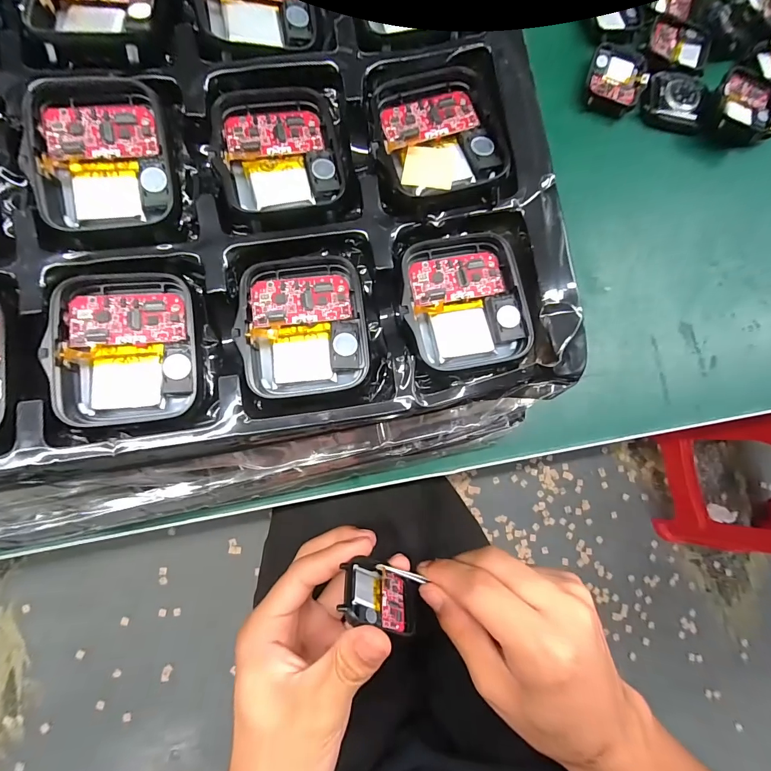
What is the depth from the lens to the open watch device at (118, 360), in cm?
10.7
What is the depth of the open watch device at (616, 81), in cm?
25.3
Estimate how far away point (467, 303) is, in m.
0.115
